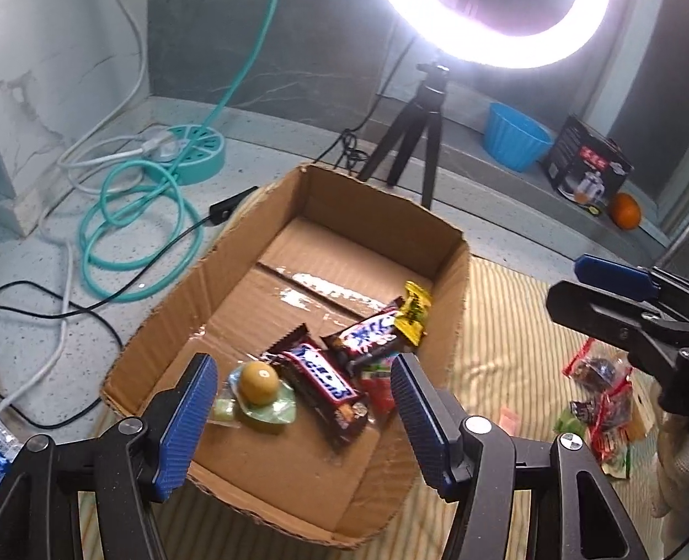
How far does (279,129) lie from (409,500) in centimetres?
46.9

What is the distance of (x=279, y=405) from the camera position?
0.684 ft

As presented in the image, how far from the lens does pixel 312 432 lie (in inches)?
8.30

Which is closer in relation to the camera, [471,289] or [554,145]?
[471,289]

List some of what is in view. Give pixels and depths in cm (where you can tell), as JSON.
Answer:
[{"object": "orange", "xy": [624, 210]}, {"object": "open cardboard box", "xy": [443, 235], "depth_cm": 29.4}, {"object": "yellow packet", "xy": [413, 312], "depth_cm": 26.2}, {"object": "round yellow jelly cup", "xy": [261, 389], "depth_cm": 20.2}]

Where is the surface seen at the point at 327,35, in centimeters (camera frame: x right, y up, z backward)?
(-1.2, 30.8, -34.8)

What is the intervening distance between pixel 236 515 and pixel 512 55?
1.476ft

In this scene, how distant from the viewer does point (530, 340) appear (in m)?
0.319

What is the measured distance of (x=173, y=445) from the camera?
67mm

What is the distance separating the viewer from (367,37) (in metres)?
0.343

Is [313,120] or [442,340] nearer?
[442,340]

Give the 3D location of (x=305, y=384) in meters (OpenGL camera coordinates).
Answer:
(-0.025, -0.070, -0.217)

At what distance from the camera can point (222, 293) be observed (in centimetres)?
25.0

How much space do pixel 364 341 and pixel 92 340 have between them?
23.2cm

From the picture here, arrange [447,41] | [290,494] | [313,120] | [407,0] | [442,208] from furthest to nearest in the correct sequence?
[442,208]
[313,120]
[447,41]
[407,0]
[290,494]

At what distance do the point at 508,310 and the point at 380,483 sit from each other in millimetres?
239

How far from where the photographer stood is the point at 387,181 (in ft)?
1.549

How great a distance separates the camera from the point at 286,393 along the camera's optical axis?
21.6 cm
